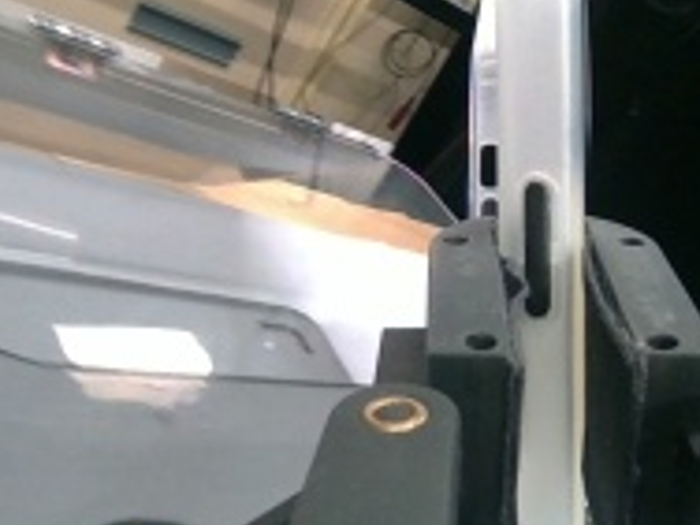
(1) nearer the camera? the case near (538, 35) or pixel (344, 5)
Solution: case near (538, 35)
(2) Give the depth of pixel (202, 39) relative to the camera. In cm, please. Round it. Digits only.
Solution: 156
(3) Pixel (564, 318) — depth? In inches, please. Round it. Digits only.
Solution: 4
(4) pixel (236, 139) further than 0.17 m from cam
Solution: yes
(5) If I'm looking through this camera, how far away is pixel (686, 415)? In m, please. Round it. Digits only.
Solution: 0.07
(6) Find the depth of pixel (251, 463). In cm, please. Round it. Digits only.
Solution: 22
